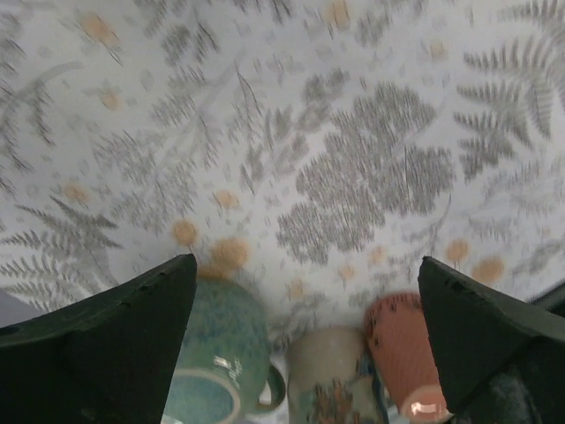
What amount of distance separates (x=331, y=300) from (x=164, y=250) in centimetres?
14.7

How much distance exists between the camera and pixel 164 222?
0.296 metres

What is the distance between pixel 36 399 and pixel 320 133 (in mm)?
221

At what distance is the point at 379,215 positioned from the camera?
11.40 inches

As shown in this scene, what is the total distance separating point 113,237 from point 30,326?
0.235 m

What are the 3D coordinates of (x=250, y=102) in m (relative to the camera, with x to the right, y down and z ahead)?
(-0.020, -0.071, 0.250)

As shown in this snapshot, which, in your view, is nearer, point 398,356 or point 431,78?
point 431,78

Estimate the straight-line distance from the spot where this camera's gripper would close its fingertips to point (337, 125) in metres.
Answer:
0.136

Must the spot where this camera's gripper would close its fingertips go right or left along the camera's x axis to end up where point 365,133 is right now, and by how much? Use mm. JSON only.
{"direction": "right", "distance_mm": 49}

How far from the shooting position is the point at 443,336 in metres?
0.115

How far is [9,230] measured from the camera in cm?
30.1

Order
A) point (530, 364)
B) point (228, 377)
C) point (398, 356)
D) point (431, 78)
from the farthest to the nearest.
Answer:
point (398, 356) > point (228, 377) > point (431, 78) > point (530, 364)

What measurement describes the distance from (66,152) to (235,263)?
5.66 inches

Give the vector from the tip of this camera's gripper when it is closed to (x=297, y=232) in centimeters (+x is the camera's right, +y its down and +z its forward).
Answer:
(0.4, -0.4, 15.0)

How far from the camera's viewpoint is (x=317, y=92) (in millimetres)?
245

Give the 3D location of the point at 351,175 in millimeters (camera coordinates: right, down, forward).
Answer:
(51, -27, 274)

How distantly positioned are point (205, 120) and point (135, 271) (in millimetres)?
145

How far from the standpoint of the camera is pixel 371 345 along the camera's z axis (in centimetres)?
31.7

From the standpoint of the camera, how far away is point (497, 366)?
0.267 ft

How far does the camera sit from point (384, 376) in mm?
291

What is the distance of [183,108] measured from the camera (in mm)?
253

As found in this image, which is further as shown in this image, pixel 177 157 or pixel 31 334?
pixel 177 157

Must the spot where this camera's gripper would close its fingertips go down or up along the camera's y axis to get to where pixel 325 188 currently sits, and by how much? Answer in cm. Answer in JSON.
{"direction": "up", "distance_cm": 3.8}

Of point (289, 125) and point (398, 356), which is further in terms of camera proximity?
point (398, 356)

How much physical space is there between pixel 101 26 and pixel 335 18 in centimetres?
13.7

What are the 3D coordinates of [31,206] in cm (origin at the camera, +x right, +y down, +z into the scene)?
(-18.3, -0.4, 29.0)

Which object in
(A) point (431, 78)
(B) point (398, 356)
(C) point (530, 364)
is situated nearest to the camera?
(C) point (530, 364)
